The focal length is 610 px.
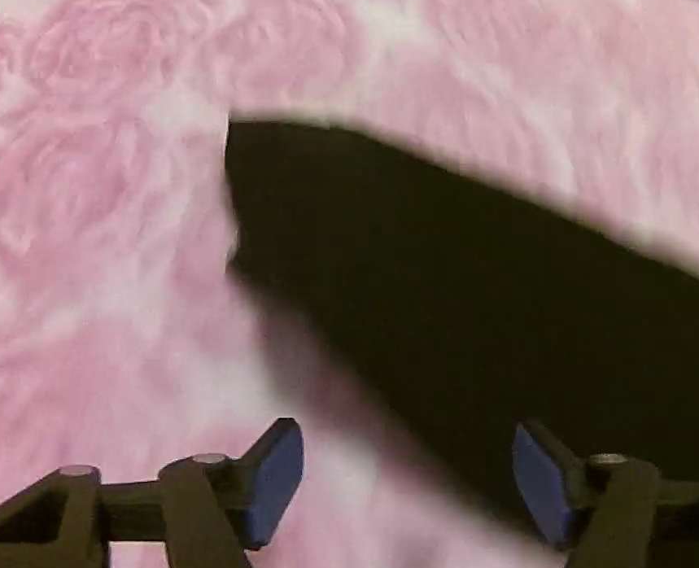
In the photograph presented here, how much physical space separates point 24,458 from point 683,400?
307 millimetres

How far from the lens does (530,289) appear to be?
0.287m

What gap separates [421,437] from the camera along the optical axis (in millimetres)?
248

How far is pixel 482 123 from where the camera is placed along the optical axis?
1.113ft

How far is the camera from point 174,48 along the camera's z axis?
33.6 centimetres

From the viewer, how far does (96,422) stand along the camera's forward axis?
0.233 meters

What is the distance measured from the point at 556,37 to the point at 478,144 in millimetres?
137

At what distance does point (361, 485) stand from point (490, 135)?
0.209m

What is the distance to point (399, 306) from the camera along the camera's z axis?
0.273 meters

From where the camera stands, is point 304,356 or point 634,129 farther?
point 634,129

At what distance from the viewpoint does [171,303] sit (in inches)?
10.35

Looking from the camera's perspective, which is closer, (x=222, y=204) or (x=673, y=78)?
(x=222, y=204)

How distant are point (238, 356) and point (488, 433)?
11.3 cm

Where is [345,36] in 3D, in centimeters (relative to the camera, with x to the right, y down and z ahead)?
(-0.5, -15.5, 35.7)

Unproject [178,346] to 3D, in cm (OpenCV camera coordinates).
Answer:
(-7.4, 2.7, 25.4)

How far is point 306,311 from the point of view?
10.54 inches

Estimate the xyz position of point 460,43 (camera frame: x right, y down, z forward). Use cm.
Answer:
(7.0, -15.7, 36.9)

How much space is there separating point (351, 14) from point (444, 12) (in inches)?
2.60

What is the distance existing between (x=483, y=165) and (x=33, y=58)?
0.281 m

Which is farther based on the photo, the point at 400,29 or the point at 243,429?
the point at 400,29

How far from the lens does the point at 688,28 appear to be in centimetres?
43.1
